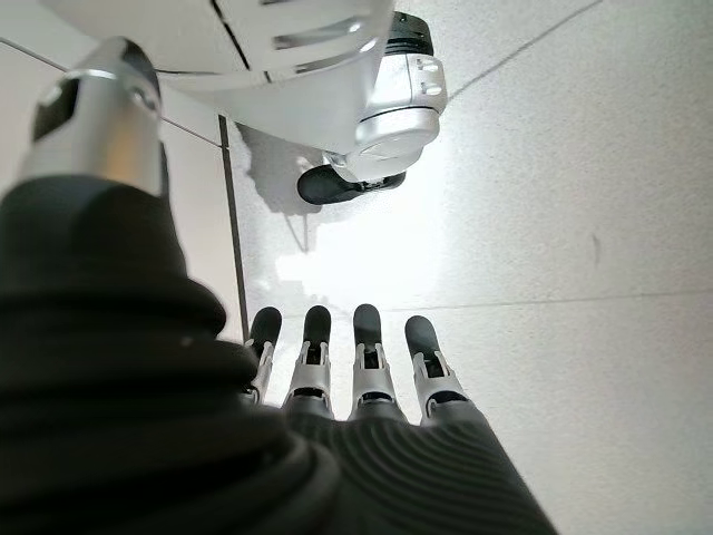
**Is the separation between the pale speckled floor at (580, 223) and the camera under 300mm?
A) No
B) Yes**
A

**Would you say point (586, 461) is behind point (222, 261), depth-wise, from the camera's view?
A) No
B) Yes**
B

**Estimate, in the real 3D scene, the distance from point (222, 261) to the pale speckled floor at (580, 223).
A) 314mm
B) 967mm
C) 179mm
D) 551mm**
D

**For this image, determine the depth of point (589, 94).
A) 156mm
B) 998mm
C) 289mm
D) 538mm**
D

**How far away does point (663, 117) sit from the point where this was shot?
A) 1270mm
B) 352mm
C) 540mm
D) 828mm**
C

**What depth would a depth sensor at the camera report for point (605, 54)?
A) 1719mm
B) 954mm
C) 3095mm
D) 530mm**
D

